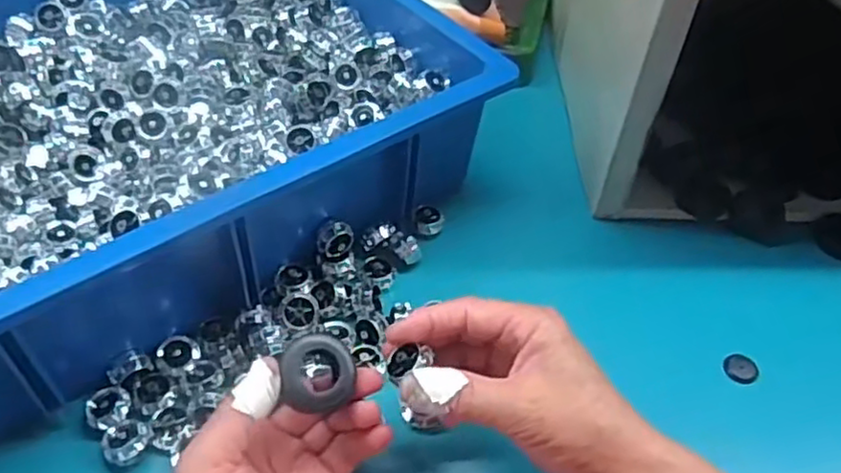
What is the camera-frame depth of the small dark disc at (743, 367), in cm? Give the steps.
Opposite edges: (722, 369), (759, 369)
Physical size across the view ≈ 2.3 cm
Size in the image = 759 − 722 = 37 px
Focal length ≈ 690 px
Depth = focal length × physical size / size in the image = 690 × 2.3 / 37 = 42.9 cm
